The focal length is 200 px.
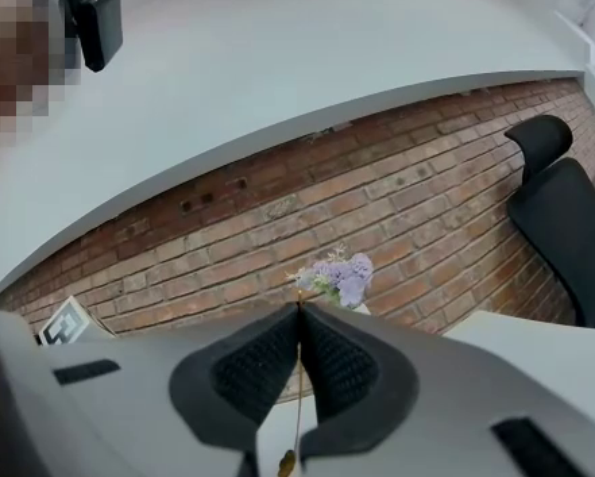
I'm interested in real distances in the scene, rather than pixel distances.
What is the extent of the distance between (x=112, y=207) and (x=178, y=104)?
1.291ft

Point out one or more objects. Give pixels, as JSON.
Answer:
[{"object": "spoon", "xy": [286, 466]}]

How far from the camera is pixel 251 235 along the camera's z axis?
57.7 centimetres

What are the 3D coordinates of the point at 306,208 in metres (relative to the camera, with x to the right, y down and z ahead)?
(0.027, -0.084, 0.575)

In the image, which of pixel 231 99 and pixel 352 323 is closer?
pixel 352 323

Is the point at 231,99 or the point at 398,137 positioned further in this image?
the point at 398,137

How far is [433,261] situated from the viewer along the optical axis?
0.53 meters

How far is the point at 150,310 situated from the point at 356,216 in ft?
2.31

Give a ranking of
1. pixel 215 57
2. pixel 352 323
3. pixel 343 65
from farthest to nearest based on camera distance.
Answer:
pixel 215 57, pixel 343 65, pixel 352 323

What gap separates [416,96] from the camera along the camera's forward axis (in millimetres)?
515

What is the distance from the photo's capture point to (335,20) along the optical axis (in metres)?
0.51

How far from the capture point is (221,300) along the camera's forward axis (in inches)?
22.03

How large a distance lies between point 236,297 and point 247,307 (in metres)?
0.04

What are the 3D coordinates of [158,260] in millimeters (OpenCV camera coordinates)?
(-445, 82, 591)

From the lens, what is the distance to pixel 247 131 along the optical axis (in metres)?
0.46

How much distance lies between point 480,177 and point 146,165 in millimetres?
1074

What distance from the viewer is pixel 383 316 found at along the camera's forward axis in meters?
0.52

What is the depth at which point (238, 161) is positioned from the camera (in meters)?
0.61
